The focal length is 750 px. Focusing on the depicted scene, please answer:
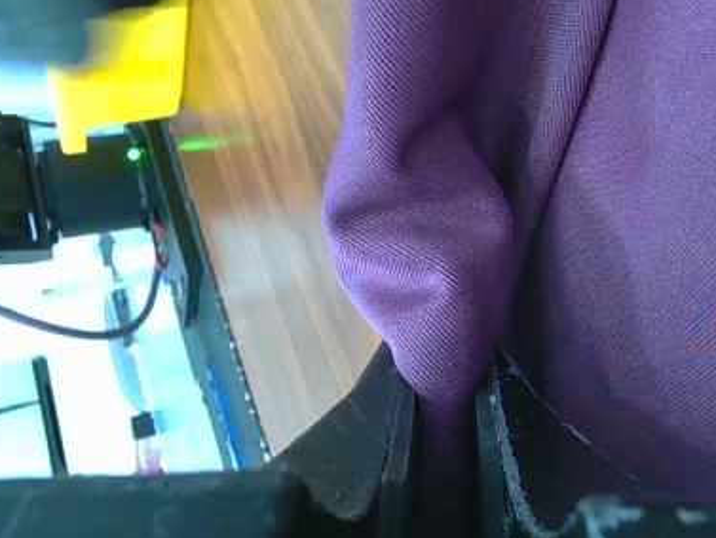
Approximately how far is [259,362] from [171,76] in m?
0.15

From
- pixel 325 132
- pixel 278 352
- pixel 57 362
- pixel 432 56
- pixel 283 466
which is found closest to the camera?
pixel 283 466

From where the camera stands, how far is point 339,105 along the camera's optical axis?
0.20 m

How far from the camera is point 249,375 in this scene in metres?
0.39

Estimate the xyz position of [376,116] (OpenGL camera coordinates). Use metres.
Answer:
(0.003, 0.022, -0.108)

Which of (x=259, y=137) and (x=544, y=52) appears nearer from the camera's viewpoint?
(x=544, y=52)

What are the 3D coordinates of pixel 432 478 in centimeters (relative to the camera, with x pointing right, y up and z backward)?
(1.1, -3.0, -10.9)

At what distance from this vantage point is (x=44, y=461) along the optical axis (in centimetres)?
232.5

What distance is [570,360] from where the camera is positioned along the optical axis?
0.12 m

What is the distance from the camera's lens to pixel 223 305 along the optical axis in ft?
1.37

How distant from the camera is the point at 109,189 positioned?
48.4cm

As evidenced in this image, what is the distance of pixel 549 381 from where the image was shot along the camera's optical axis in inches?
5.05

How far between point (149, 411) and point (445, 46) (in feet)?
2.79

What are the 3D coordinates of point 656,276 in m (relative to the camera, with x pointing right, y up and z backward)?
(0.042, -0.001, -0.101)

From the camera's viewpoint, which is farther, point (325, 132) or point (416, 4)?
point (325, 132)

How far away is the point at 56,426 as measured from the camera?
93.06 inches

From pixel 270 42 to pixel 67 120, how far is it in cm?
18.1

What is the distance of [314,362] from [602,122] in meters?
0.19

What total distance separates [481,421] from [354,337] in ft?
0.43

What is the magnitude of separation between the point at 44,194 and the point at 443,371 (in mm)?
419

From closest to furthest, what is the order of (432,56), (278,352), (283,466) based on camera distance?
(283,466) → (432,56) → (278,352)

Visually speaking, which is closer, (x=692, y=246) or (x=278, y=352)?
(x=692, y=246)

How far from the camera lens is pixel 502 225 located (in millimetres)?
111
